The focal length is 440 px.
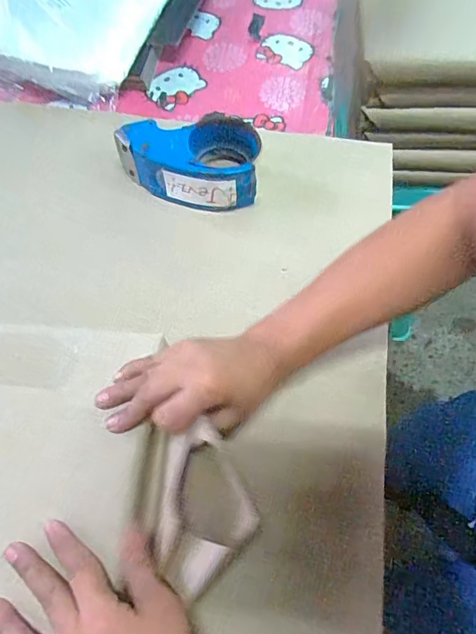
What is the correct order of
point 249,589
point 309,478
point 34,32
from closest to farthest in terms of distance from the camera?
point 249,589 < point 309,478 < point 34,32

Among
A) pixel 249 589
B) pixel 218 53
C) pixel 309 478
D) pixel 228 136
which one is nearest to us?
pixel 249 589

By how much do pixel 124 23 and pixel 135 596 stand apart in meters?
0.669

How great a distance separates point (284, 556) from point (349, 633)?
0.066m

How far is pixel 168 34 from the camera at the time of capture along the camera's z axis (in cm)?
62.4

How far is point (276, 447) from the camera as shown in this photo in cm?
37.5

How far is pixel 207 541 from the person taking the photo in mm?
293

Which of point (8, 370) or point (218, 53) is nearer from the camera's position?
point (8, 370)

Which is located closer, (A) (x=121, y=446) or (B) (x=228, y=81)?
(A) (x=121, y=446)

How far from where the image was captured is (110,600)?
0.898 ft

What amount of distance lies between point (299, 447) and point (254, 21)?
0.635 metres

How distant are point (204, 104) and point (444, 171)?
0.492 meters

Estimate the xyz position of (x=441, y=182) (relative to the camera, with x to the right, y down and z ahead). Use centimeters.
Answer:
(39.2, -25.9, 83.8)

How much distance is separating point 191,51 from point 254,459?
0.571 meters

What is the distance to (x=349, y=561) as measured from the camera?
0.331 m

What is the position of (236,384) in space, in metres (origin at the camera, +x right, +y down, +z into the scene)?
(-0.001, 0.050, 0.322)

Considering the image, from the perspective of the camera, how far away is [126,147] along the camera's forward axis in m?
0.471

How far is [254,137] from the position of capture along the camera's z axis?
48.3cm

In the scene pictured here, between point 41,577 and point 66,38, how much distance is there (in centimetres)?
60.0

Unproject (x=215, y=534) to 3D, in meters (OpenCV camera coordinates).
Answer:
(-0.015, 0.151, 0.298)

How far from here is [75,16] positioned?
1.907 ft

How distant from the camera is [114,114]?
566 mm
